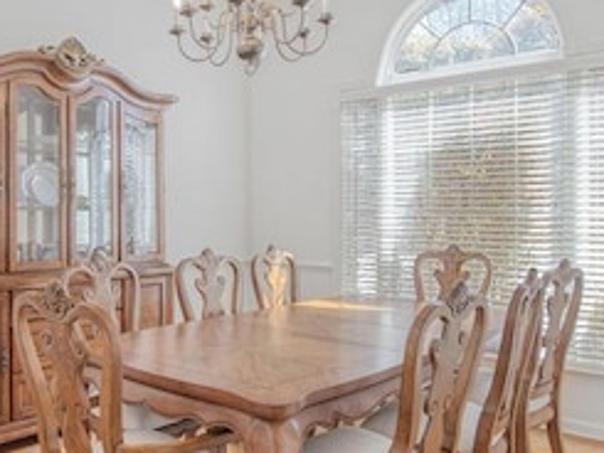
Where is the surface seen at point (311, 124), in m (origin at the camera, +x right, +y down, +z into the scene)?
(0.03, -0.73, 4.99)

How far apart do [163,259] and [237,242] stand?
113 cm

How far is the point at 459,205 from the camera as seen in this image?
14.4 ft

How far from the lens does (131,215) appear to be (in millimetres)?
3936

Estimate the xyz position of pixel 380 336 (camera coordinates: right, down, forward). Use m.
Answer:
(0.27, 0.42, 2.75)

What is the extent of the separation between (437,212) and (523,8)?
4.14 ft

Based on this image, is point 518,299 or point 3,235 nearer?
point 518,299

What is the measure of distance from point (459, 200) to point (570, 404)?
127 cm

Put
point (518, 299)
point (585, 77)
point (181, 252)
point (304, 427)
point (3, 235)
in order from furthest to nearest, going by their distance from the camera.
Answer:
point (181, 252) > point (585, 77) > point (3, 235) > point (518, 299) > point (304, 427)

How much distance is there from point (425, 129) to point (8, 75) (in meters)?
2.55

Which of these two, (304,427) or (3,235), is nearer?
(304,427)

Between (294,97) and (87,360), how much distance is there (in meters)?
3.54

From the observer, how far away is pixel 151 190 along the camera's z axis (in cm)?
412

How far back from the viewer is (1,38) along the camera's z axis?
142 inches

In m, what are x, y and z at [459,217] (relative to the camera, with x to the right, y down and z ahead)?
(0.89, -0.05, 4.40)

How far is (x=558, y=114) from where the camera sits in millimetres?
4086

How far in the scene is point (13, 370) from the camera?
3183mm

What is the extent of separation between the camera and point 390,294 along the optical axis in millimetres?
4690

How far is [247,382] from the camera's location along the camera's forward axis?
1.94 m

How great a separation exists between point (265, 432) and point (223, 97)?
3.71 meters

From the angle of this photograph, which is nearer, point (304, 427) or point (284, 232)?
point (304, 427)

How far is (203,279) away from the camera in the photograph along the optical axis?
3.27 m

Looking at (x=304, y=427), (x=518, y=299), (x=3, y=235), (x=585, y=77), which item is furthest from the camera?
(x=585, y=77)
